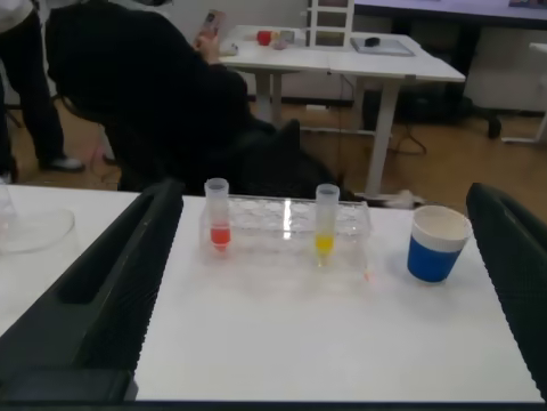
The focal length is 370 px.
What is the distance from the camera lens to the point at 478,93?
3.20 metres

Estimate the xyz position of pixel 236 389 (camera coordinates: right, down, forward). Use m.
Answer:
(-0.037, 0.189, 0.379)

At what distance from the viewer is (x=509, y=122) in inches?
121.25

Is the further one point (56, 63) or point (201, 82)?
point (201, 82)

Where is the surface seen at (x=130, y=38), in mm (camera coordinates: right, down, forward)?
(-289, -339, 770)

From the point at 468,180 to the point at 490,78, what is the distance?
150.7cm

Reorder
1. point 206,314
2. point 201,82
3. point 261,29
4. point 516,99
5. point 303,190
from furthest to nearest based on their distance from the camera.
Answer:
1. point 516,99
2. point 261,29
3. point 303,190
4. point 201,82
5. point 206,314

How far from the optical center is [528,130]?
115.54 inches

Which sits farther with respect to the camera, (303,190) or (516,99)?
(516,99)

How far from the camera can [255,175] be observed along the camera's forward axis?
992 millimetres

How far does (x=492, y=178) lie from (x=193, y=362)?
2.37m

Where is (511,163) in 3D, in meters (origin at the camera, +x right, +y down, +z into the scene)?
(1.618, -0.284, 2.406)

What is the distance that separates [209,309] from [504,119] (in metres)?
3.55

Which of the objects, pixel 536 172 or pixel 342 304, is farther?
pixel 536 172

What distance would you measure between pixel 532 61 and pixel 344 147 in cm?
194.3

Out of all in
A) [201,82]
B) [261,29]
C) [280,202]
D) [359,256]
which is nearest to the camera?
[359,256]

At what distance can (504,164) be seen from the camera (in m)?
2.39

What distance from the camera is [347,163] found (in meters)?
2.39

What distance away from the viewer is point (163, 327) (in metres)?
0.44

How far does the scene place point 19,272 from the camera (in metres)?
0.43

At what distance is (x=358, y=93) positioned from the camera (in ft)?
8.68

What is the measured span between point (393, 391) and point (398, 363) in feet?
0.11

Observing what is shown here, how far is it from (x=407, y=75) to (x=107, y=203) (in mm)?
1343
